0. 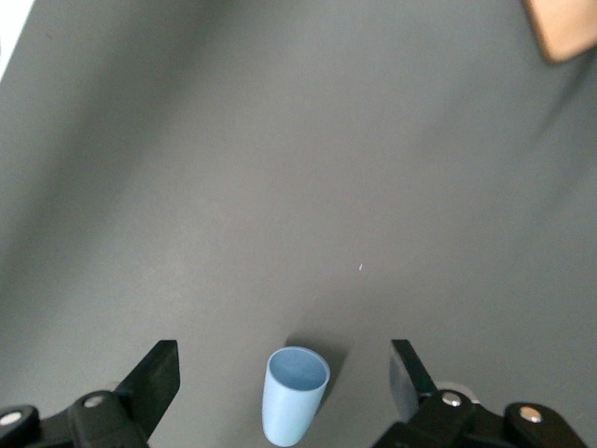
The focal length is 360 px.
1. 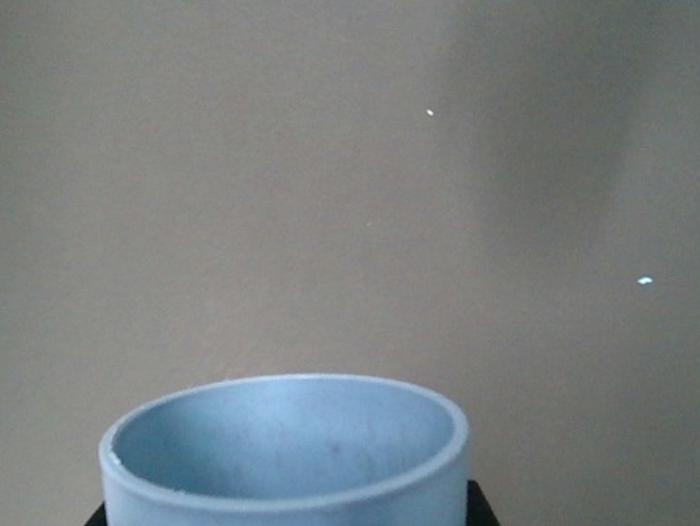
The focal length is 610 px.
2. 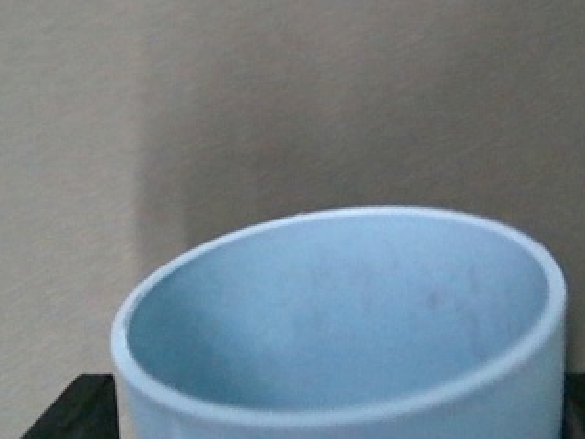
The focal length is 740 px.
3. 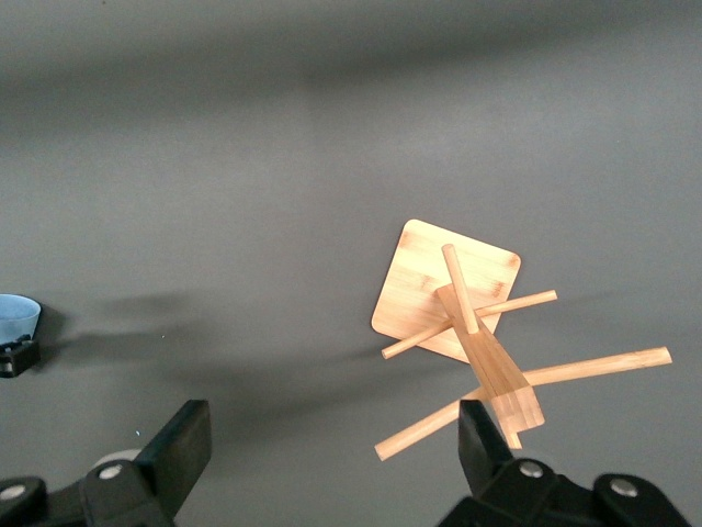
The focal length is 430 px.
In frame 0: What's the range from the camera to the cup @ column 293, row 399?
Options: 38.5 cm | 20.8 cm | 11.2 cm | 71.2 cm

38.5 cm

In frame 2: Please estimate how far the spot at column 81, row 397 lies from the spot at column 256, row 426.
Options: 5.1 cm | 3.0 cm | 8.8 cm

5.1 cm

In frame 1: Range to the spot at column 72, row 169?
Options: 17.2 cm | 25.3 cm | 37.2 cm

37.2 cm

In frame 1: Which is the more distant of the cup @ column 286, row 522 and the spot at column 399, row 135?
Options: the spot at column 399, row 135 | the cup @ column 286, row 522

the spot at column 399, row 135

